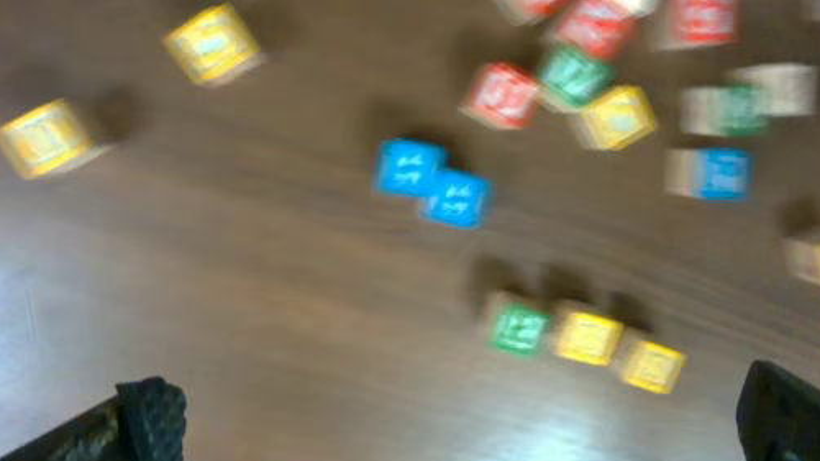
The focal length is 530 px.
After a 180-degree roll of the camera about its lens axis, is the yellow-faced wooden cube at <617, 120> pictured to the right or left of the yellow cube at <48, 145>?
left
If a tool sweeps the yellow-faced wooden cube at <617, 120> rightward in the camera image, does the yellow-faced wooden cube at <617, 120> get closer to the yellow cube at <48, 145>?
no
